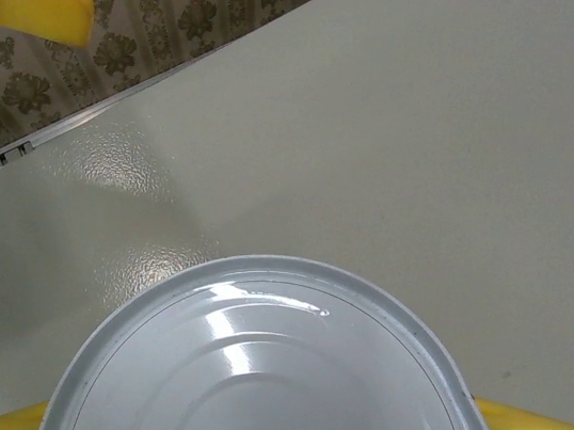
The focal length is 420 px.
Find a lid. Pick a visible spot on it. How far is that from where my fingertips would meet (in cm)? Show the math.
Where the fingertips would meet: pixel (259, 413), depth ≈ 9.3 cm
Lid: pixel (249, 362), depth ≈ 7.2 cm
Ahead = object depth - fingertip depth = 7.2 - 9.3 = -2.1 cm
Right of the fingertips ≈ -0.2 cm
Down from the fingertips ≈ -1.7 cm
Distance = √(ahead² + right² + down²) = √((-2.1)² + (-0.2)² + (-1.7)²) = 2.7 cm
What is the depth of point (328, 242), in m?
0.150
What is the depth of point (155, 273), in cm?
14.6
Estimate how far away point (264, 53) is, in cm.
18.5
